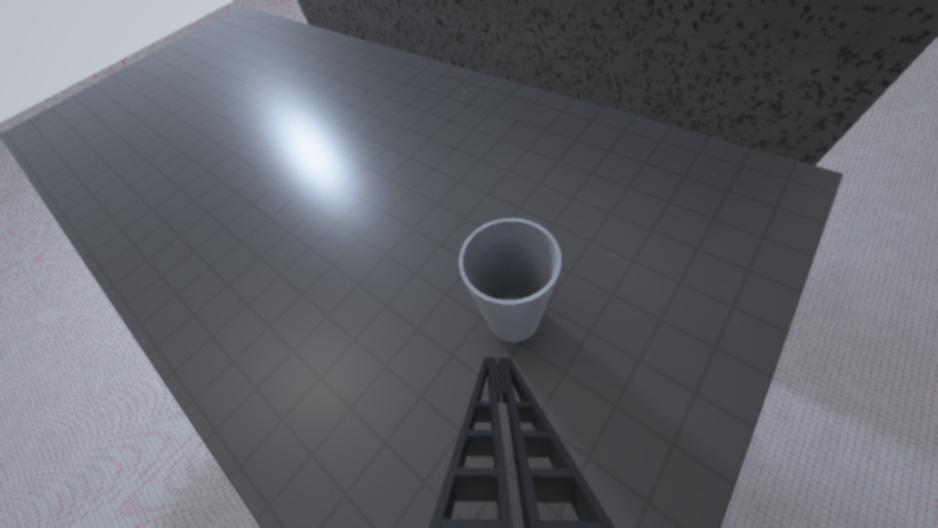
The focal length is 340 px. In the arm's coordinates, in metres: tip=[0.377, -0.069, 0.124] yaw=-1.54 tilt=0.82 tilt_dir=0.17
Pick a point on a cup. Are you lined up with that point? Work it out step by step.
Cup: at (510, 275)
Going straight down, the gripper lands at: (511, 422)
Error right in the picture ≈ 0.007 m
Error up in the picture ≈ 0.122 m
Picture right, in the arm's axes = (cos(yaw), sin(yaw)) = (cos(-1.54), sin(-1.54)) = (0.031, -1.000)
Picture up, in the arm's axes = (-sin(yaw), cos(yaw)) = (1.000, 0.031)
Move = error right × picture right + error up × picture up = 0.007 × (0.031, -1.000) + 0.122 × (1.000, 0.031) = (0.122, -0.003) m
Goal = tip + move = (0.377, -0.069) + (0.122, -0.003) = (0.499, -0.072) m
Distance to move = √(0.122² + (-0.003)²) = 0.122 m
Lined up (within 0.02 m)? 0.122 ≥ 0.02, so no
